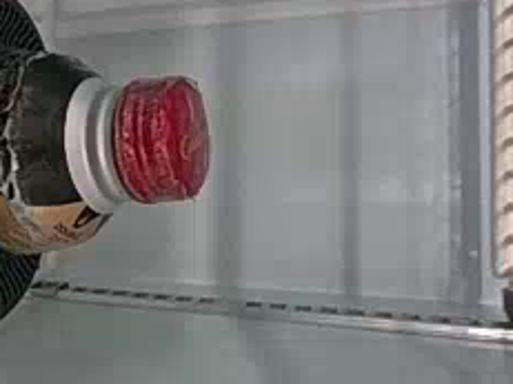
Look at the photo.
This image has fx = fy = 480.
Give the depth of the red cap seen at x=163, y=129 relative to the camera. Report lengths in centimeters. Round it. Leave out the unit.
11
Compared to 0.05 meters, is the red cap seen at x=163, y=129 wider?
no
